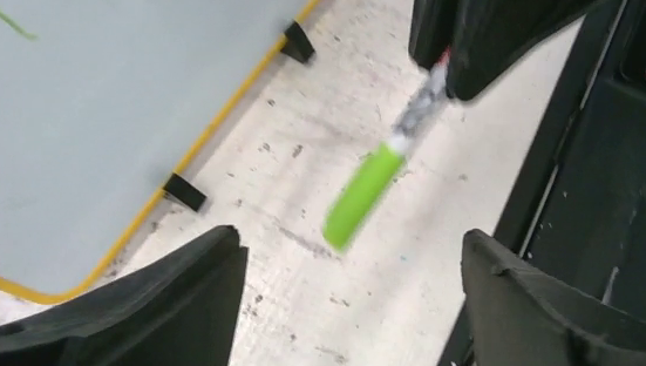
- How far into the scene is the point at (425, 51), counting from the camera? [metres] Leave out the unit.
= 0.163
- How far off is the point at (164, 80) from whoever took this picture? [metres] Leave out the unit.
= 0.322
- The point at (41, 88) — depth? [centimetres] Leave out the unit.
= 27.0
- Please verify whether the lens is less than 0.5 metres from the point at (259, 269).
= Yes
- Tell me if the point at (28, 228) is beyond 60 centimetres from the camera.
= No
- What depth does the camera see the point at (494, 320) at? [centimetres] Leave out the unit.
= 10.5
